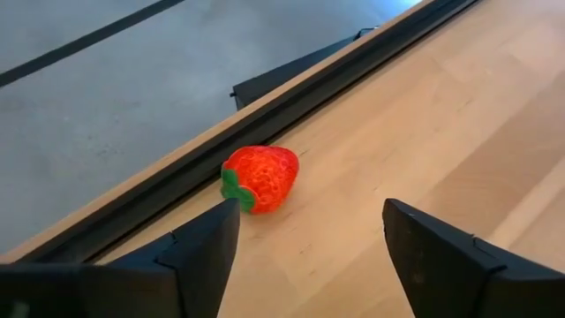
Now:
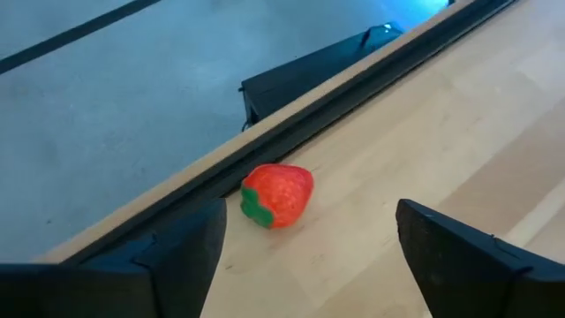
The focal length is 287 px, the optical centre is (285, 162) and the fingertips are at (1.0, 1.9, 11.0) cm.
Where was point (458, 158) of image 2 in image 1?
[450, 141]
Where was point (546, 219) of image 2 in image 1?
[545, 202]
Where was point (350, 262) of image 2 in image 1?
[339, 253]
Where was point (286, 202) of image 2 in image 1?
[268, 183]
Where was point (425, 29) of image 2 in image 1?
[409, 15]
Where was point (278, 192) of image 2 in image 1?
[259, 172]
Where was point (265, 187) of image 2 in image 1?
[245, 168]
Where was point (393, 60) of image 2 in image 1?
[376, 44]
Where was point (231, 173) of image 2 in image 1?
[214, 156]
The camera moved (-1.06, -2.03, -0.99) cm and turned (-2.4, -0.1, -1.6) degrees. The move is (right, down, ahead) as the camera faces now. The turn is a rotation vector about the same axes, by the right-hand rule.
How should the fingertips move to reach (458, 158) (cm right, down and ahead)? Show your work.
In image 1: (450, 141)
Lens distortion: small
Without the rotation = (450, 141) rotated by (2.4, 0.1, 1.6) degrees = (452, 133)
Parallax in y = 133 − 158 = -25 px
Pixels from centre = 133 − 162 = -29 px
Depth = (focal length × move down − pixels from centre × move ahead) ÷ parallax = (287 × (-2.03) − (-29) × (-0.99)) ÷ (-25) = (-582.61 − 28.71) ÷ (-25) = -611.32 ÷ (-25) = 24.5 cm
Right of the camera ≈ 15.0 cm
Down from the camera ≈ -0.3 cm
From the fingertips = (right, down, depth) − fingertips = (15.0, -0.3, 24.5) − (1.0, 1.9, 11.0) = (14.0, -2.2, 13.5) cm
Between the fingers? no
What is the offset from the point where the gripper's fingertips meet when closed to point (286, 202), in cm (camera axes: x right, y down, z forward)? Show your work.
In image 1: (268, 183)
Lens distortion: small
Without the rotation = (268, 183) rotated by (2.4, 0.1, 1.6) degrees = (268, 170)
Parallax in y = 170 − 202 = -32 px
Pixels from centre = 170 − 162 = 8 px
Depth = (focal length × move down − pixels from centre × move ahead) ÷ parallax = (287 × (-2.03) − 8 × (-0.99)) ÷ (-32) = (-582.61 − (-7.92)) ÷ (-32) = -574.69 ÷ (-32) = 18.0 cm
Right of the camera = (x − centre x) × depth ÷ focal length = (286 − 285) × 18.0 ÷ 287 = 0.1 cm
Down from the camera = (y − centre y) × depth ÷ focal length = (202 − 162) × 18.0 ÷ 287 = 2.5 cm
From the fingertips = (right, down, depth) − fingertips = (0.1, 2.5, 18.0) − (1.0, 1.9, 11.0) = (-0.9, 0.6, 7.0) cm
Between the fingers? no
